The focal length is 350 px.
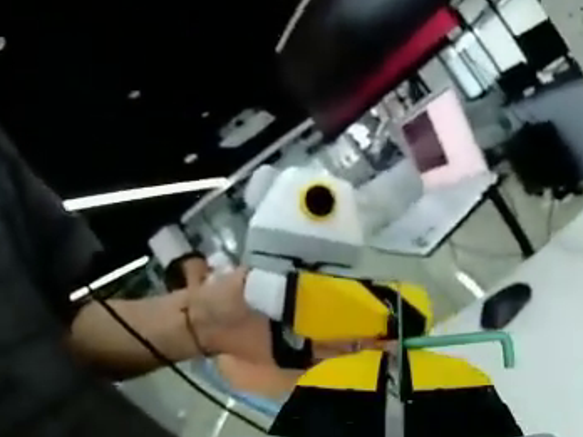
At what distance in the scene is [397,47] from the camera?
66.2cm

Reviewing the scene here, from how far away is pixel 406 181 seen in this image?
4.141 meters

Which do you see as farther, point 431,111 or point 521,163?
point 521,163

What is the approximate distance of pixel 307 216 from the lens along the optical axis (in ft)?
0.773

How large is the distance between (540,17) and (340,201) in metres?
4.866

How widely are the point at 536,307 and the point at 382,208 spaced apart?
404.3cm

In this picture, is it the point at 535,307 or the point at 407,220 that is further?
the point at 407,220

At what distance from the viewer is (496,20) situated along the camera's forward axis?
12.643 ft

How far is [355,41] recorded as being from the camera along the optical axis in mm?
742

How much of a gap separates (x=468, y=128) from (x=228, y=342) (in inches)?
26.96

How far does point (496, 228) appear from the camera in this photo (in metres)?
2.677

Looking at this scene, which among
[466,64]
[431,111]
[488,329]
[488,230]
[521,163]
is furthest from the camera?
[466,64]

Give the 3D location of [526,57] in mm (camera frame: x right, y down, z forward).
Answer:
(1808, -1289, 2147)

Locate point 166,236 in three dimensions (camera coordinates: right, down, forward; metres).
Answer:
(-2.108, 0.333, 5.691)

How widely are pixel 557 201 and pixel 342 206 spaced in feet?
8.842

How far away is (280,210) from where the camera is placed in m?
0.235

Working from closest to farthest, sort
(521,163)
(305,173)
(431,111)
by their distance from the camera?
(305,173)
(431,111)
(521,163)

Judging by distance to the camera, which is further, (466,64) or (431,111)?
(466,64)

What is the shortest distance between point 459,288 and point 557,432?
8.086 ft

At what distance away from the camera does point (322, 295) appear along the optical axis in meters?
0.143

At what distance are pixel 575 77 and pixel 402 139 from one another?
170.8 centimetres

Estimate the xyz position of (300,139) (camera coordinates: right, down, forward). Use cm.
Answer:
(13.5, -133.3, 598.4)

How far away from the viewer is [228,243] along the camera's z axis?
5751 mm
